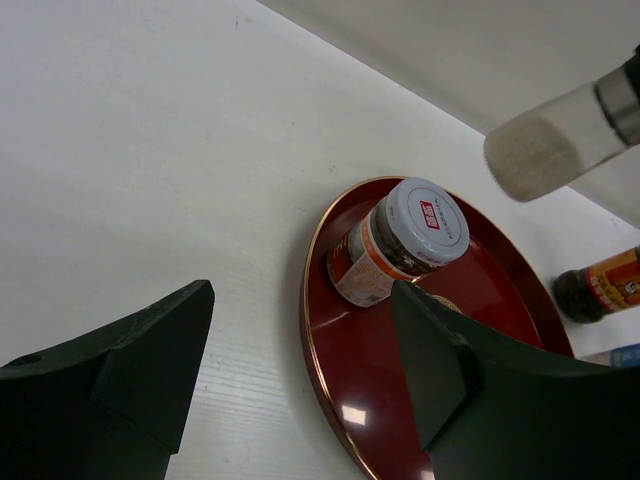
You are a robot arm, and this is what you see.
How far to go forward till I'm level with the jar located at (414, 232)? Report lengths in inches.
2.9 inches along the approach axis.
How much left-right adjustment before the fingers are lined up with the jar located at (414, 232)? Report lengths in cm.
6.6 centimetres right, approximately.
